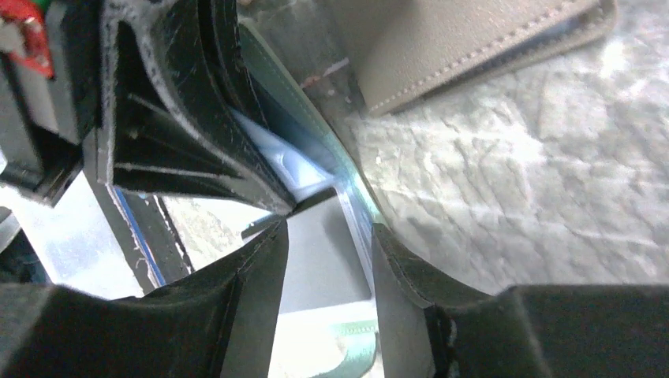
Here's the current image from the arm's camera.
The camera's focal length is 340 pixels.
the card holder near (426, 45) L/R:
Right.
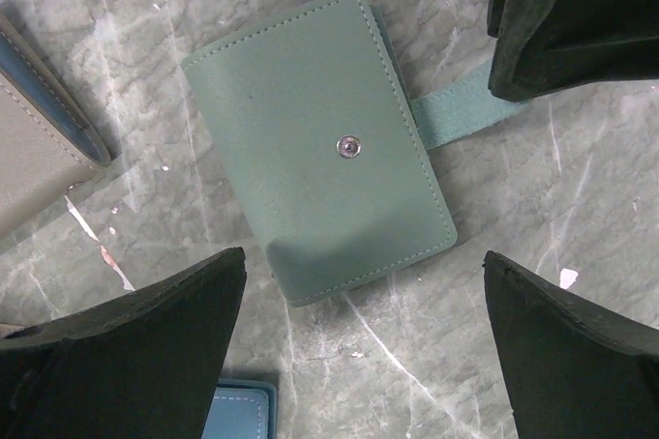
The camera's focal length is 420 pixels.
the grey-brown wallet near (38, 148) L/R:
Left.
